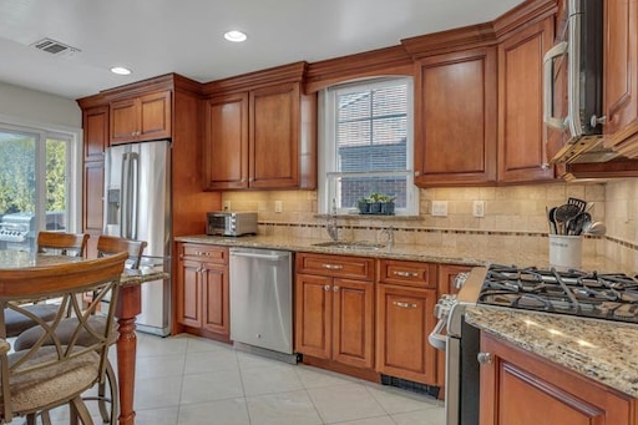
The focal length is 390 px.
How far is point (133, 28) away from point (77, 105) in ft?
7.76

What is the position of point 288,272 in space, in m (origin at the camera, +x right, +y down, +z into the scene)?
(-0.24, 0.46, 2.98)

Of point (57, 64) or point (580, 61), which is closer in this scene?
point (580, 61)

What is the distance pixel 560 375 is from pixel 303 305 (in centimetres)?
214

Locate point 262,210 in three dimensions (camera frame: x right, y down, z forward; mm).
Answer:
(-582, -26, 3912)

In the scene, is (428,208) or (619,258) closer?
(619,258)

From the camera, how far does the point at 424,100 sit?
2.81m

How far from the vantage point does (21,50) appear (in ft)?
9.58

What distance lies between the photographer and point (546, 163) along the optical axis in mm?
2195

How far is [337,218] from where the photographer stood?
3463 millimetres

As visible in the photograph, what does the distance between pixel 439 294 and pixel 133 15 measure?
8.56 feet

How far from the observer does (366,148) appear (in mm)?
3379

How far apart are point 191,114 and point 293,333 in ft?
7.61

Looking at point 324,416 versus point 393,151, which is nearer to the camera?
point 324,416

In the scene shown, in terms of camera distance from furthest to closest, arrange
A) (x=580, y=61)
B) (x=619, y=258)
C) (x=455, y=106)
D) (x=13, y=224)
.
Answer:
(x=13, y=224)
(x=455, y=106)
(x=619, y=258)
(x=580, y=61)

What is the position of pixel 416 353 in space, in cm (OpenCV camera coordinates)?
(62, 90, 251)

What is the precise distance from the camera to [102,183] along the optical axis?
13.9 feet

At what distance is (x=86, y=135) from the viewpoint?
4.36 meters

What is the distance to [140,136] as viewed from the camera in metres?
3.78

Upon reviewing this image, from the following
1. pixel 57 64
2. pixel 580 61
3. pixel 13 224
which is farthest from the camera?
pixel 13 224

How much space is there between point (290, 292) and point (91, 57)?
8.13ft

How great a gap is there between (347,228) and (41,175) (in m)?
3.42

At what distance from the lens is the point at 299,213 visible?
3684 mm
